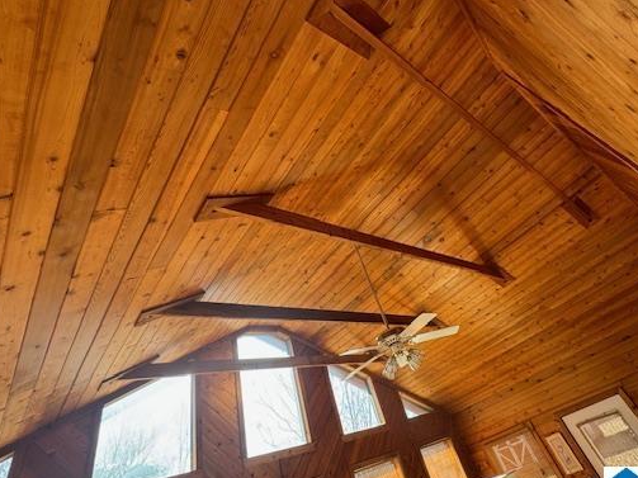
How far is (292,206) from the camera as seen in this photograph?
11.3 ft

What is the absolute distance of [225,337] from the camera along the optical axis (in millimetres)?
6336

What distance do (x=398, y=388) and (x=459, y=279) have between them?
3.48 metres

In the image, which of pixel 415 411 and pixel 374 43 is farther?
pixel 415 411

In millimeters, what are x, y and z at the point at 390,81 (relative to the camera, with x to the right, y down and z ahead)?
(554, -1211, 2761)

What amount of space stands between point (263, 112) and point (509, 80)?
216 cm

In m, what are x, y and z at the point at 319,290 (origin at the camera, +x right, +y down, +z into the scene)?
(0.02, 0.69, 5.04)

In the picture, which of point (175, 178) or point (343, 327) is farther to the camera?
point (343, 327)

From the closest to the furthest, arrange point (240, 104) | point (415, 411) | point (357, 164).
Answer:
point (240, 104) → point (357, 164) → point (415, 411)

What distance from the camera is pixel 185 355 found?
5906mm

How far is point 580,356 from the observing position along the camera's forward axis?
18.6ft

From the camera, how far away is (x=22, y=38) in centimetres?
112

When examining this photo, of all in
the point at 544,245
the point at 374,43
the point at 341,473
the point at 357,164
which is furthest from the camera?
the point at 341,473

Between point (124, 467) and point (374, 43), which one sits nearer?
point (374, 43)

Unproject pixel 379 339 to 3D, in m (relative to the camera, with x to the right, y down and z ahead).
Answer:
(0.53, 0.84, 3.16)

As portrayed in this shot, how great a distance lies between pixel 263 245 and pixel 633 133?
9.53 feet

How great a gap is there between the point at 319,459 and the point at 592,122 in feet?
19.0

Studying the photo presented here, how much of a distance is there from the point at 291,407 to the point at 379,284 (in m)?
2.72

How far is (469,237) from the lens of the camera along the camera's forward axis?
4493mm

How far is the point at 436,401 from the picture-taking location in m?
7.63

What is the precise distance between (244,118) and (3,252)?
121cm

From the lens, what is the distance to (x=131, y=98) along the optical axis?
4.83 ft

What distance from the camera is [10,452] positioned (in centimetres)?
430
